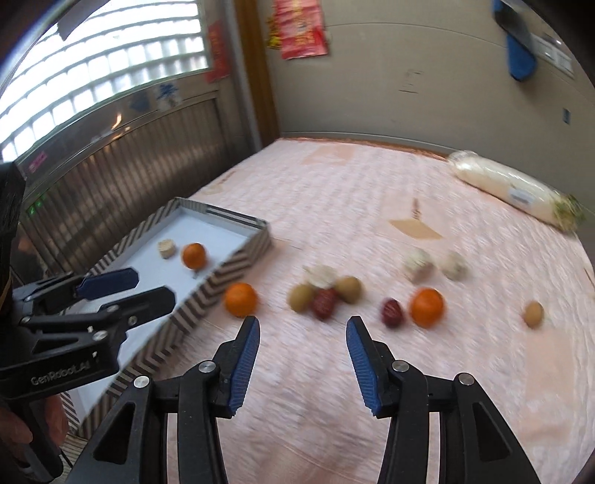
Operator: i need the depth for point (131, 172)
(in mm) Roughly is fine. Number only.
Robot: 400
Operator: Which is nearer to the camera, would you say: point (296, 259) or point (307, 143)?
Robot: point (296, 259)
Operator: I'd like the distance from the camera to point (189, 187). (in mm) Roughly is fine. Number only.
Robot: 572
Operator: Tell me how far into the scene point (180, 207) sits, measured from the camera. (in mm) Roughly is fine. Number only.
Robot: 371
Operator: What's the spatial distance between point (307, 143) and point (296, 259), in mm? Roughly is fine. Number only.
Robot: 455
